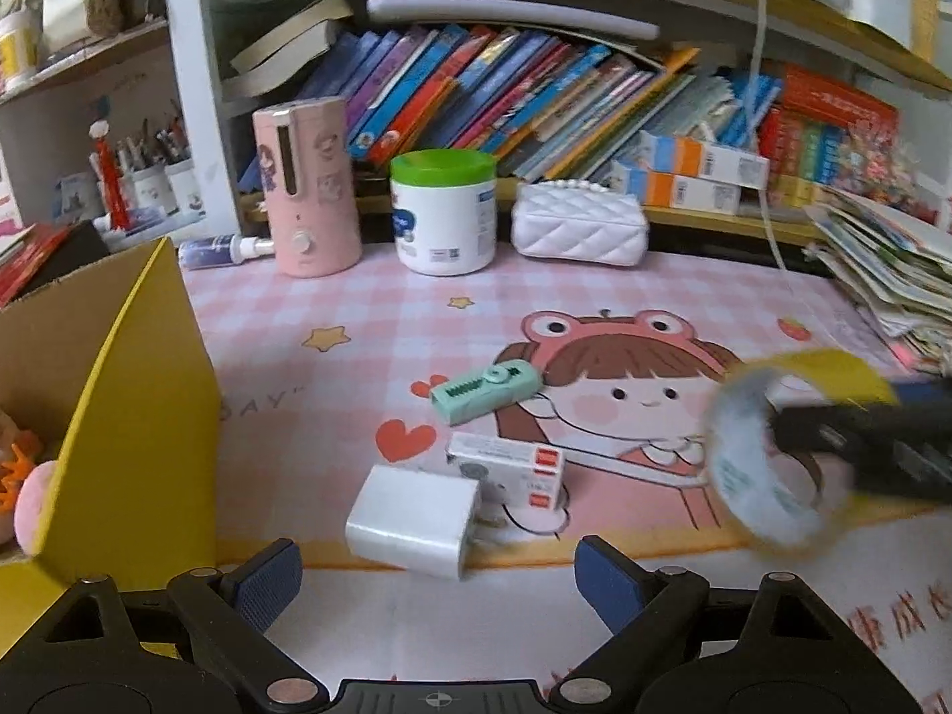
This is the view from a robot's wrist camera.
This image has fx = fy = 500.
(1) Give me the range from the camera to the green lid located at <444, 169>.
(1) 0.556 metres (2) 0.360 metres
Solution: (2) 0.360 metres
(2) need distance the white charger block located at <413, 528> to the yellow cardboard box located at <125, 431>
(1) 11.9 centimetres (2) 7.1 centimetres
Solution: (1) 11.9 centimetres
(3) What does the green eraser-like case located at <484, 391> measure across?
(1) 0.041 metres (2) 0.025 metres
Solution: (2) 0.025 metres
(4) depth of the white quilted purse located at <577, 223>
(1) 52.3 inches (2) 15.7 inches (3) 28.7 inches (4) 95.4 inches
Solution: (2) 15.7 inches
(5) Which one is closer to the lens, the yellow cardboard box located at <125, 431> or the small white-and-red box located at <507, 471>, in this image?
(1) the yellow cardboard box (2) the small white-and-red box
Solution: (1) the yellow cardboard box
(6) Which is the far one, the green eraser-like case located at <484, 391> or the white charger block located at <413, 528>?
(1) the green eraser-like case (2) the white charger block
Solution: (1) the green eraser-like case
